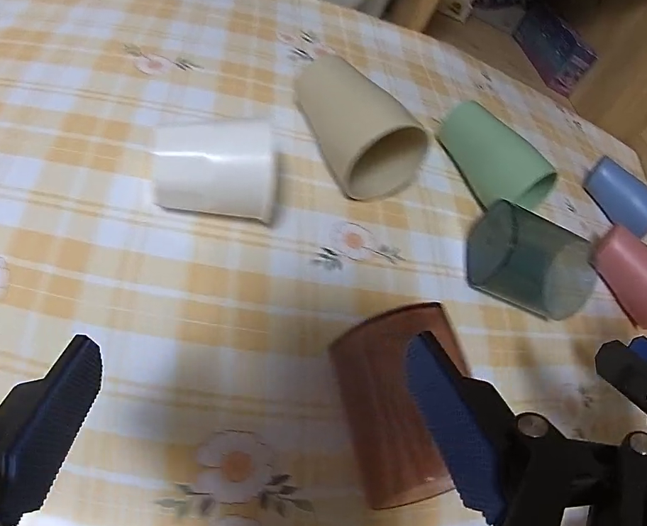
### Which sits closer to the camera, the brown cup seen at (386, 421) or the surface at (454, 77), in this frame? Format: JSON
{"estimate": "brown cup seen at (386, 421)"}

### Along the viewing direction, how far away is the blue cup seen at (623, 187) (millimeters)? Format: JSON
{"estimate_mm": 451}

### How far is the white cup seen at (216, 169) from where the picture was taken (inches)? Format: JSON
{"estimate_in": 8.8}

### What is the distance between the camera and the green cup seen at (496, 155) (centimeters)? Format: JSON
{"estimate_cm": 34.0}

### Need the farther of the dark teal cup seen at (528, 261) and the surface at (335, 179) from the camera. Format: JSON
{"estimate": "surface at (335, 179)"}

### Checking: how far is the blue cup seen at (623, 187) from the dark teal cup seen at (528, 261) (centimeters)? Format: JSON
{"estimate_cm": 30.9}

